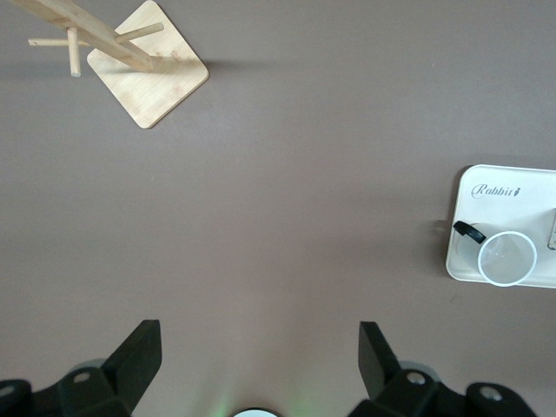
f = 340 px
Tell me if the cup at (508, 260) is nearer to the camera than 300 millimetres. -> No.
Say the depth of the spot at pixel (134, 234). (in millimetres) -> 656 millimetres.
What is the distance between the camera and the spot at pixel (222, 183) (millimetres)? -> 633 millimetres.
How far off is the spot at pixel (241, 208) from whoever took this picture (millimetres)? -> 640 millimetres.
